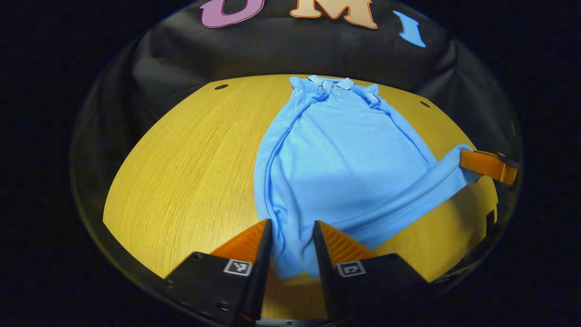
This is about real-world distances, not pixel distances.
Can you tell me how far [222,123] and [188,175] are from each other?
137 millimetres

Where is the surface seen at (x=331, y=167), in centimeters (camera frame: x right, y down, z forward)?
(5.2, 0.5, 18.8)

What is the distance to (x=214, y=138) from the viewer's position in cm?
23.8

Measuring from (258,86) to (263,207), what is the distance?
0.427 metres

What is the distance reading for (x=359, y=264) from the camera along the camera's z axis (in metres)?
0.060

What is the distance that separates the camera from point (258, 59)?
45.0 centimetres

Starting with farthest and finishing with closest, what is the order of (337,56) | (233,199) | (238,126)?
(337,56)
(238,126)
(233,199)

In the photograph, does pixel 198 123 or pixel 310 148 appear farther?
pixel 198 123

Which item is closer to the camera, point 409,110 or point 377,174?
point 377,174

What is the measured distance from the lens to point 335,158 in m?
0.197

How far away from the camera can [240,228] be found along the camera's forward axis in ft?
0.457

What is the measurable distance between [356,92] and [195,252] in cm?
48.4

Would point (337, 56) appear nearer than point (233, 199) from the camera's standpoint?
No

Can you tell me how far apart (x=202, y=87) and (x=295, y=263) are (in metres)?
0.721

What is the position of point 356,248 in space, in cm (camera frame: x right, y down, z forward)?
(4.7, 6.9, 8.5)

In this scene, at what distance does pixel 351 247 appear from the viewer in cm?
8.7

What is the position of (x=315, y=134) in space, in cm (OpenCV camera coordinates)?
(3.8, -5.2, 23.0)

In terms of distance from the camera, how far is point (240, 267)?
0.061 m

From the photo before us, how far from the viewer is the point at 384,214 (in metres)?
0.137

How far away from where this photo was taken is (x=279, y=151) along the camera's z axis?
8.12 inches

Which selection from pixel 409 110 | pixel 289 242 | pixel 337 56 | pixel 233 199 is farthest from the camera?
pixel 337 56

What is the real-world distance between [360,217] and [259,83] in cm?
51.5

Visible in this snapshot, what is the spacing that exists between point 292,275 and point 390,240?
0.370ft
